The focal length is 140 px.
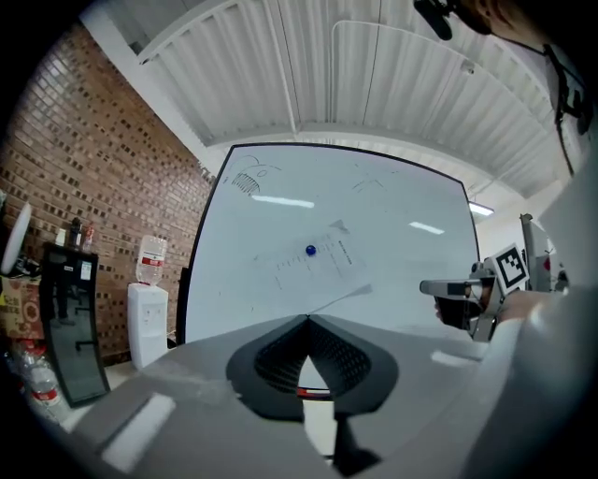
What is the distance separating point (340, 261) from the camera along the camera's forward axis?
0.409 meters

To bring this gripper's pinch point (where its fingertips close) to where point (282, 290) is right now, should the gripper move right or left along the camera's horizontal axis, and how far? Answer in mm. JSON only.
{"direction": "left", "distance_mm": 60}

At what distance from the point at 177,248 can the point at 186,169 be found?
1.023 meters

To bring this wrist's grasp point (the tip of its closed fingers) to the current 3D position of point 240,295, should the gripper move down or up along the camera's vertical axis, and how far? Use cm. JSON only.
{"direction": "down", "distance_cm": 11.3}

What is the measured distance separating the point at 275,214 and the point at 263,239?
0.292 feet

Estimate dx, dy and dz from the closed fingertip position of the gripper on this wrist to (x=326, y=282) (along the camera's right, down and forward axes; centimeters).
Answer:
(6.8, 6.7, 28.7)

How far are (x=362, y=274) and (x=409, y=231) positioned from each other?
23.6 cm

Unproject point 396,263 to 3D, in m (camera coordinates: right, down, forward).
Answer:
(0.307, 0.072, 0.397)

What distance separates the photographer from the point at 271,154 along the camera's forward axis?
51.3 centimetres

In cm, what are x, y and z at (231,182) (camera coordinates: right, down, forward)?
(-26.9, -22.6, 49.6)

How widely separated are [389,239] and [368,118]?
1421 millimetres

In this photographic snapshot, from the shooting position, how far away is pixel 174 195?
1.318 metres

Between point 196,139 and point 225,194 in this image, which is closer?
point 225,194

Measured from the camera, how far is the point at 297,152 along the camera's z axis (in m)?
0.508

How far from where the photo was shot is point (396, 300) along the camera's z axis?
1.213 feet

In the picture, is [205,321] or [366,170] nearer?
[205,321]

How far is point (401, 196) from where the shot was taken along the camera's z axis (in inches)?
17.58

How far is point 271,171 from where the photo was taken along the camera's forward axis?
0.493 metres

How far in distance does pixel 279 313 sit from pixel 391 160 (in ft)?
2.331

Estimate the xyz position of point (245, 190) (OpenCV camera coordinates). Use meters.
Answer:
(-0.202, -0.185, 0.482)

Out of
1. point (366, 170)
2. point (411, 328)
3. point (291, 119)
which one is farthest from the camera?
point (291, 119)

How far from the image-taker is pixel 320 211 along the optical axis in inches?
17.61

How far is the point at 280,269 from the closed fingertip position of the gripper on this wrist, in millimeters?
311

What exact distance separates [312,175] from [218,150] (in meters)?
1.708

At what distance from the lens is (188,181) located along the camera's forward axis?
1.442m

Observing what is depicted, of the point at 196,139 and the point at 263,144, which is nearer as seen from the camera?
the point at 263,144

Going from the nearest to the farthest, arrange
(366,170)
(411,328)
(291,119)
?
1. (411,328)
2. (366,170)
3. (291,119)
